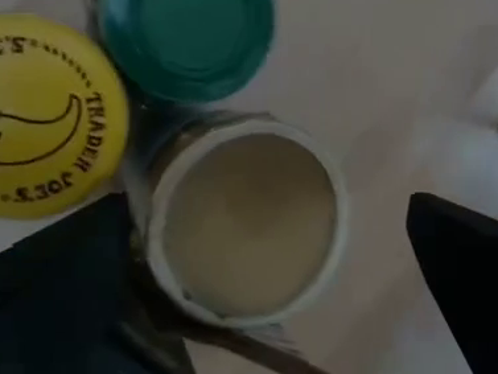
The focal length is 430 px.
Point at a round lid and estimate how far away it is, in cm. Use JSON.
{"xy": [15, 102], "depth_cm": 9.6}
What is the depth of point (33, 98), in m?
0.097
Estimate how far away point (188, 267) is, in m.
0.112
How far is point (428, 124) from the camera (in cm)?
26.8
